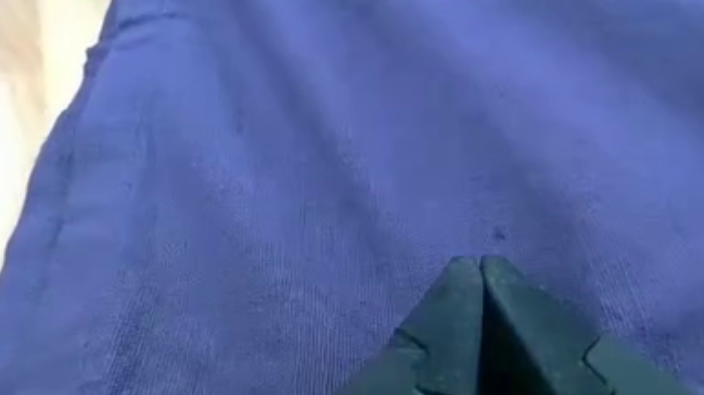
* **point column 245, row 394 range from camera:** 10.6 centimeters
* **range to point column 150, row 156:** 13.9 centimeters
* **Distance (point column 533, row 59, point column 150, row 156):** 8.9 centimeters
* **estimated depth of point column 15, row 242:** 13.4 centimeters
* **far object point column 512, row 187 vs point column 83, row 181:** point column 83, row 181
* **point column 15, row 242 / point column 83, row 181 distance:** 1.8 centimeters
